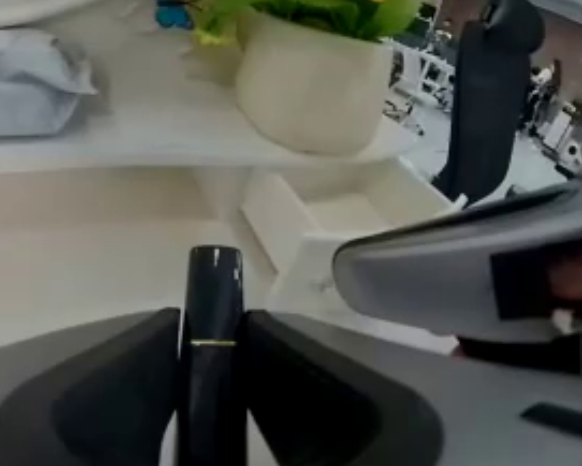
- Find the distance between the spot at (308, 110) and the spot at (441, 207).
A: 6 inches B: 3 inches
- A
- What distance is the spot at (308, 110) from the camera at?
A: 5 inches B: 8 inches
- B
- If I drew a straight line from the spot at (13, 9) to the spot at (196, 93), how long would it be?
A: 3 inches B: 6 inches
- B
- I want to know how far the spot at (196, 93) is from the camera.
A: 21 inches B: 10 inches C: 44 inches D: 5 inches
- B
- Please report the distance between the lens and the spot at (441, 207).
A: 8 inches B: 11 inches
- B
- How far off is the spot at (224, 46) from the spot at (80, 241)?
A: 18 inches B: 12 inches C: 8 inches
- C
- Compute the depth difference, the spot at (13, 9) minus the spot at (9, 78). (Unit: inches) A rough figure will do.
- 1 inch
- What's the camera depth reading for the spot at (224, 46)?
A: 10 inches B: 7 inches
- A
